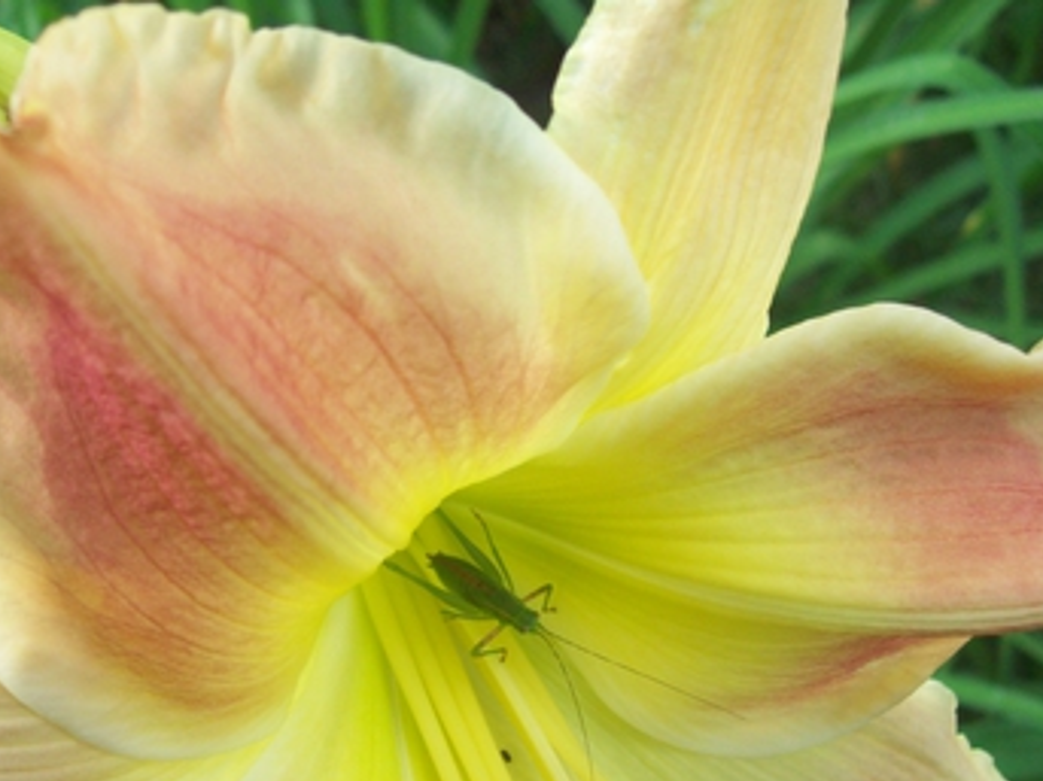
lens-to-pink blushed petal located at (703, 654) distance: 0.248 metres
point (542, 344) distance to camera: 0.212 metres
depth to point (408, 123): 0.196 metres
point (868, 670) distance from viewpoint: 0.241 metres
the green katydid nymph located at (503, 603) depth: 0.238 metres
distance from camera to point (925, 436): 0.225 metres
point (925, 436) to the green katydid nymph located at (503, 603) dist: 0.048 metres
